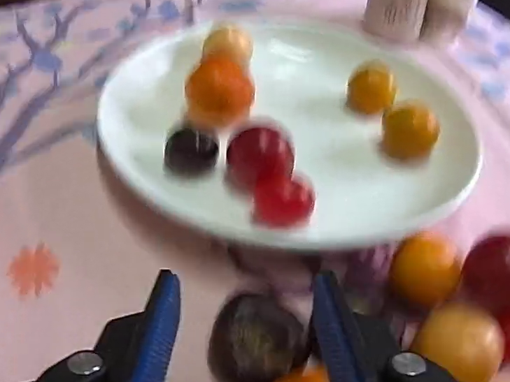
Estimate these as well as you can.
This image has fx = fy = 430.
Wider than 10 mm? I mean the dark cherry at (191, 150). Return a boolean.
True
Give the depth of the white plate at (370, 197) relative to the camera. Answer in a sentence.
The distance from the camera to the white plate at (370, 197) comes out to 253 mm.
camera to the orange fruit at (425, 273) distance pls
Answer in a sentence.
From where the picture was taken, the orange fruit at (425, 273) is about 188 mm away.
